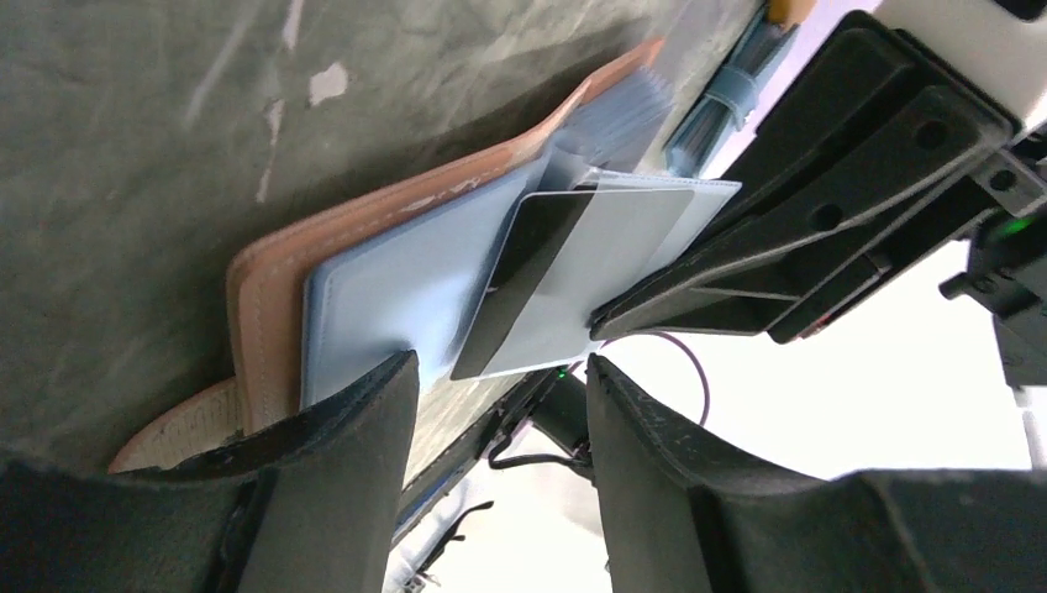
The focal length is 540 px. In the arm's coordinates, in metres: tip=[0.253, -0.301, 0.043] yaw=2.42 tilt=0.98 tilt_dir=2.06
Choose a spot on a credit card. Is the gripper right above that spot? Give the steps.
Credit card: at (594, 278)
Going straight down, the gripper lands at: (449, 325)
Error right in the image: about 0.040 m
Error up in the image: about -0.006 m (measured in the arm's xy plane; from this camera angle, the point appears above the landing spot)
Image right, in the arm's axes = (cos(yaw), sin(yaw)) = (cos(2.42), sin(2.42)) = (-0.751, 0.661)
Image up, in the arm's axes = (-sin(yaw), cos(yaw)) = (-0.661, -0.751)
Move = error right * image right + error up * image up = 0.040 * (-0.751, 0.661) + (-0.006) * (-0.661, -0.751) = (-0.026, 0.031) m
Target = tip + move = (0.253, -0.301) + (-0.026, 0.031) = (0.227, -0.270) m
Distance to move = sqrt((-0.026)^2 + 0.031^2) = 0.040 m
Lined up (within 0.02 m)? 0.040 >= 0.02, so no
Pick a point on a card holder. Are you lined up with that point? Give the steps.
Card holder: at (384, 284)
Going straight down, the gripper lands at: (449, 325)
Error right in the image: about -0.009 m
Error up in the image: about 0.042 m
Image right, in the arm's axes = (cos(yaw), sin(yaw)) = (cos(2.42), sin(2.42)) = (-0.751, 0.661)
Image up, in the arm's axes = (-sin(yaw), cos(yaw)) = (-0.661, -0.751)
Move = error right * image right + error up * image up = -0.009 * (-0.751, 0.661) + 0.042 * (-0.661, -0.751) = (-0.021, -0.037) m
Target = tip + move = (0.253, -0.301) + (-0.021, -0.037) = (0.232, -0.338) m
Distance to move = sqrt((-0.021)^2 + (-0.037)^2) = 0.043 m
Lined up (within 0.02 m)? 0.043 >= 0.02, so no
